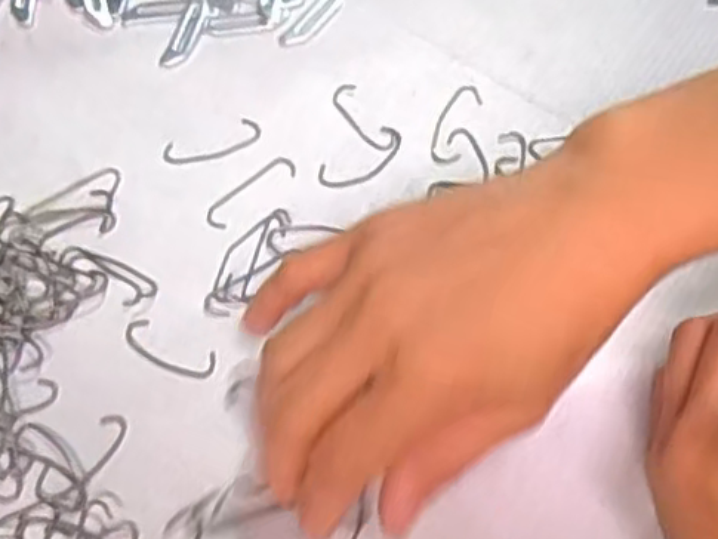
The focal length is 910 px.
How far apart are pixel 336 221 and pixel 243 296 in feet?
0.156

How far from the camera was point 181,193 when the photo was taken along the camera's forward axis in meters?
0.359

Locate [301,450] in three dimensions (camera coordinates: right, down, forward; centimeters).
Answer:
(-1.7, 5.4, 27.1)

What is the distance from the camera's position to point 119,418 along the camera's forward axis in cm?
32.1

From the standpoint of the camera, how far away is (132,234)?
0.350m

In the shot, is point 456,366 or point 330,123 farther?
point 330,123

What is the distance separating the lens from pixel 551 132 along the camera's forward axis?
377mm

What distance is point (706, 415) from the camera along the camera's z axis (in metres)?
0.277

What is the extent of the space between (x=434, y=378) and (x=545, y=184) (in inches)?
2.55

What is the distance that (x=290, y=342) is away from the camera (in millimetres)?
278

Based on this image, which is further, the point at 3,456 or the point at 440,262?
the point at 3,456

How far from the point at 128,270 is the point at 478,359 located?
0.154 meters

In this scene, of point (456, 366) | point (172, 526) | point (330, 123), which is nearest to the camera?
point (456, 366)

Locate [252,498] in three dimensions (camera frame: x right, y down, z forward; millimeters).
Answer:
(-36, 78, 309)

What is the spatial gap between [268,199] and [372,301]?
11.3 cm

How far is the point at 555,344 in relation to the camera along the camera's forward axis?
256mm

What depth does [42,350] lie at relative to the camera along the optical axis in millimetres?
328

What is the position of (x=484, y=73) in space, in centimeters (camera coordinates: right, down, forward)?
(5.4, -8.4, 38.9)

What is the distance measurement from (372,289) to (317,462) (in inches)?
2.13

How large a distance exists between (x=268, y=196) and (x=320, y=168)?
2.4 cm

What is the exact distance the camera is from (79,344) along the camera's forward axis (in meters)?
0.330

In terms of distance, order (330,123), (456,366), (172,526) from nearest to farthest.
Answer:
(456,366) < (172,526) < (330,123)
